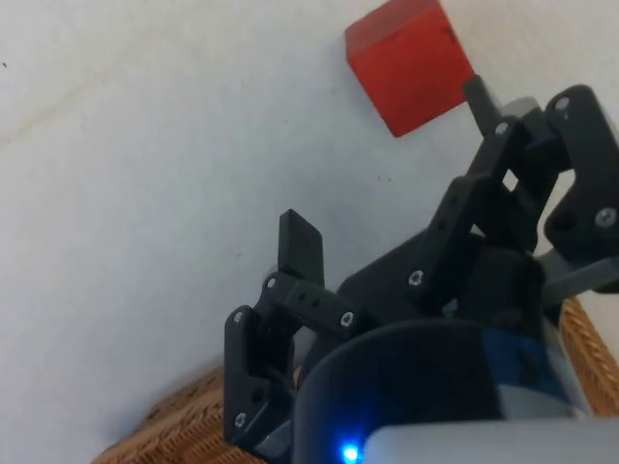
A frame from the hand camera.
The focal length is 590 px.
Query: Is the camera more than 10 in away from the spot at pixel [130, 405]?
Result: Yes.
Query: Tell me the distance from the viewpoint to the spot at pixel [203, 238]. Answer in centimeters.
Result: About 41.0 cm.
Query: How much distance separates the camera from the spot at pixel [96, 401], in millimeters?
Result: About 513 mm.
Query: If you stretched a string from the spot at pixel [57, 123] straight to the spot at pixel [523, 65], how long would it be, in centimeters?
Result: About 27.3 cm.
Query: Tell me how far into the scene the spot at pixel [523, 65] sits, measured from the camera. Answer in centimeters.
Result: About 33.2 cm.
